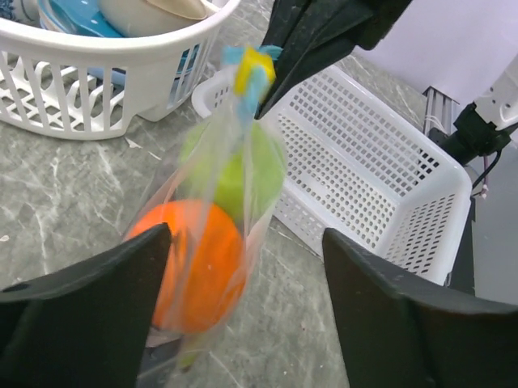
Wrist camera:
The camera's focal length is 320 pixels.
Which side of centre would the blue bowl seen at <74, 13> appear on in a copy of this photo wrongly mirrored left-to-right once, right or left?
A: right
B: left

A

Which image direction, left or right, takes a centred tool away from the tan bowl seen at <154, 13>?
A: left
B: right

B

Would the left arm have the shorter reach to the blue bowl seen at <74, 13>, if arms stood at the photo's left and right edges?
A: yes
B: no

A

